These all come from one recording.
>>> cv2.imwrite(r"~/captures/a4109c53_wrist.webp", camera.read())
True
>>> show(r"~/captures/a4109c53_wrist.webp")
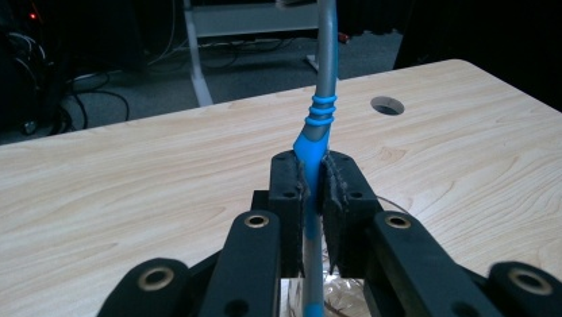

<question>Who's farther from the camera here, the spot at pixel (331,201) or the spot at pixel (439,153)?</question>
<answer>The spot at pixel (439,153) is more distant.</answer>
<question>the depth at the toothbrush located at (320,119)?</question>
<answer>10.0 centimetres.</answer>
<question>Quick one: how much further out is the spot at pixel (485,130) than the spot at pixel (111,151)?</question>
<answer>7.3 centimetres more distance.</answer>
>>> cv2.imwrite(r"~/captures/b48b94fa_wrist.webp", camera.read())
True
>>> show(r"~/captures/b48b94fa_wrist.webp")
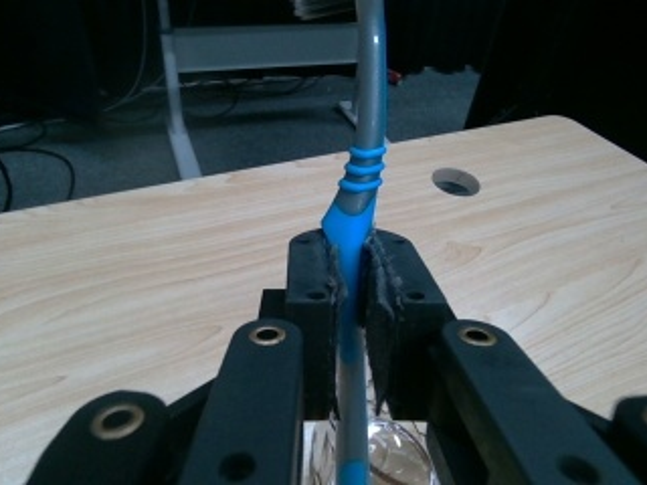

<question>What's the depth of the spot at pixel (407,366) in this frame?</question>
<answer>It's roughly 8.0 centimetres from the lens.</answer>
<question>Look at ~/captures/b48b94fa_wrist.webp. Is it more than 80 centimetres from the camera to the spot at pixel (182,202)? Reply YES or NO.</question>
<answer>NO</answer>
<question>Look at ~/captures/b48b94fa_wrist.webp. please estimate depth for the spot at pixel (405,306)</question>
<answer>7.8 centimetres, roughly.</answer>
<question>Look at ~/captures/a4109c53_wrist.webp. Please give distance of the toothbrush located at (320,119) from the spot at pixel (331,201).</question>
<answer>That's roughly 2.9 centimetres.</answer>
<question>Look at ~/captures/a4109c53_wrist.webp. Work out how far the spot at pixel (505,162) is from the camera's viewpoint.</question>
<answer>Maybe 36.1 centimetres.</answer>
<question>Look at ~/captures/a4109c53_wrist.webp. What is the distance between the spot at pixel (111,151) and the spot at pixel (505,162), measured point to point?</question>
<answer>Straight line: 47.4 centimetres.</answer>
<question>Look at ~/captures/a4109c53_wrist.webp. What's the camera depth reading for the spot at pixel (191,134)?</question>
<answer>Around 36.2 centimetres.</answer>
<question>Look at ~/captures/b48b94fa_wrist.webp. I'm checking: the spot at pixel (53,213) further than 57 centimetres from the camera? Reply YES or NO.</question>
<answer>NO</answer>
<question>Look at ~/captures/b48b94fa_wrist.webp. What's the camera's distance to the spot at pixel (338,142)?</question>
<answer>Maybe 177.9 centimetres.</answer>
